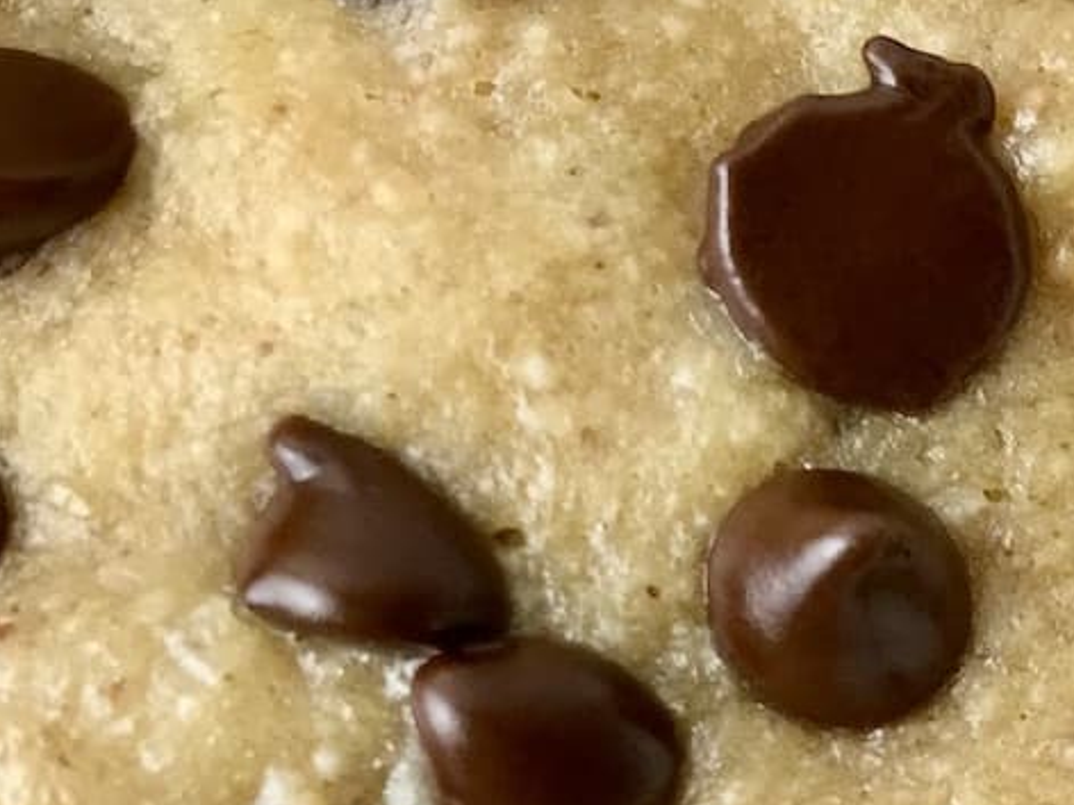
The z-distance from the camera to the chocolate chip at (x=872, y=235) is 14.6 centimeters.
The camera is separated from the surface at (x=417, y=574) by 14.2 centimeters.
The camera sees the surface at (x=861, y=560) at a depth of 14.3 centimeters.
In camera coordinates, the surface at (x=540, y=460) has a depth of 14.7 centimeters.
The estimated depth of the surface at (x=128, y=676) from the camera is 14.6 centimeters.
